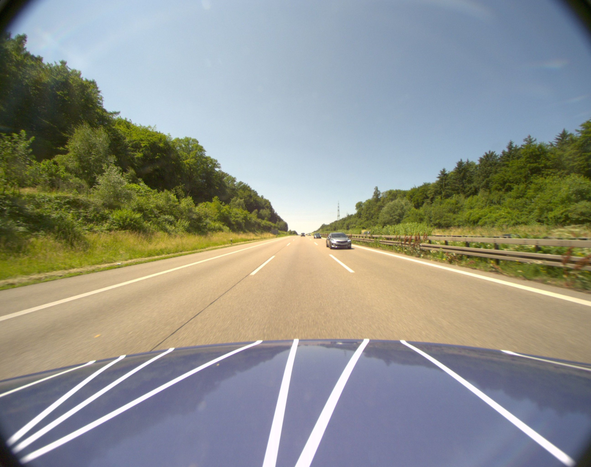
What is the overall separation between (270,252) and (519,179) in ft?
204

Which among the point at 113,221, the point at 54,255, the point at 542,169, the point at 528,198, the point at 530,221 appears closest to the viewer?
the point at 54,255

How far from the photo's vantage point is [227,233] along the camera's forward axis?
37.7 meters

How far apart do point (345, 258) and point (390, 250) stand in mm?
5100

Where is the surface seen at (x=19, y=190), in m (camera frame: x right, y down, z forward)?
(-16.30, -2.70, 12.23)

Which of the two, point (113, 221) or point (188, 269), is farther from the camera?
point (113, 221)

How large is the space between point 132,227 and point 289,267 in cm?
1611

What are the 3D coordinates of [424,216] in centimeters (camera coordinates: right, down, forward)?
(4141, -620, 6714)

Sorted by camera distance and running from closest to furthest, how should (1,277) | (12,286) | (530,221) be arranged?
(12,286) → (1,277) → (530,221)

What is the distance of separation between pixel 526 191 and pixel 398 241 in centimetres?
4770

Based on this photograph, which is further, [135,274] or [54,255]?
[54,255]

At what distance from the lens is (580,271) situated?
503cm

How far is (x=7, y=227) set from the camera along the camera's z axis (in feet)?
32.5

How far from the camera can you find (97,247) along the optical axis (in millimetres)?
13523

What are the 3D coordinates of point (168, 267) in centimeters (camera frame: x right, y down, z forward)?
(-675, 166, 1095)

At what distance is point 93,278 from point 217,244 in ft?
64.1

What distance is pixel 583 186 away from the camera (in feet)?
92.4

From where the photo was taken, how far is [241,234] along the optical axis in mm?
44509

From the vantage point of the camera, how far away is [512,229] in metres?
31.8

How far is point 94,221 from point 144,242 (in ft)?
11.8

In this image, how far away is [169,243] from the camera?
20075mm

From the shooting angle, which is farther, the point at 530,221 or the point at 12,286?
the point at 530,221

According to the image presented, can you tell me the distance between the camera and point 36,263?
899 cm
